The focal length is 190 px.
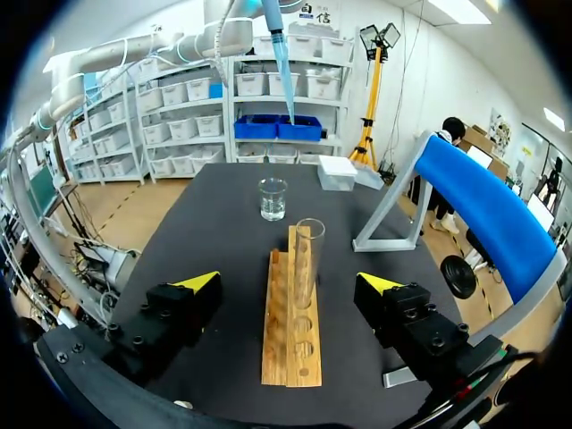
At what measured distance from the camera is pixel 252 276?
0.322 m

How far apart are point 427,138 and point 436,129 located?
9.565 feet

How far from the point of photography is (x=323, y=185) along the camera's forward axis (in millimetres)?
569

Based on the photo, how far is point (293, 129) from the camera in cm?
164.2

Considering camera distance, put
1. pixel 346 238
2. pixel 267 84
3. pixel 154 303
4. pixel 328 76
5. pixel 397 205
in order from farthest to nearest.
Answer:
1. pixel 267 84
2. pixel 328 76
3. pixel 397 205
4. pixel 346 238
5. pixel 154 303

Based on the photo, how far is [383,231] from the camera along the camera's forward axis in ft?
1.413

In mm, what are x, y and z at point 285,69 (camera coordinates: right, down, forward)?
(-3, -94, 102)

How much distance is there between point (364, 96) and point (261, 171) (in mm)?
2017

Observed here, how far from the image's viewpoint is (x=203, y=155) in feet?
6.238

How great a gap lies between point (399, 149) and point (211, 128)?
2442mm

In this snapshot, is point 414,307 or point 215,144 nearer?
point 414,307

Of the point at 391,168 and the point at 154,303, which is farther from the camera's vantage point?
the point at 391,168

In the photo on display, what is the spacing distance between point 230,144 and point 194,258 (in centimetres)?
170.2

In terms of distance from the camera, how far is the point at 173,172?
6.404 feet

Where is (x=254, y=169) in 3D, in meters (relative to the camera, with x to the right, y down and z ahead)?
(-0.130, -0.143, 0.672)

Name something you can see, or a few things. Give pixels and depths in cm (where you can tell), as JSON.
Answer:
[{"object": "wooden rack", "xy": [290, 326], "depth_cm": 17.7}, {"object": "test tube", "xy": [309, 254], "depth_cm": 13.7}, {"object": "white tip box", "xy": [339, 172], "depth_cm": 53.8}, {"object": "beaker", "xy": [272, 198]}]

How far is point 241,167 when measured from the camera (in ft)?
2.237

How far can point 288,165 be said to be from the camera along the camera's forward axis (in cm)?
70.8
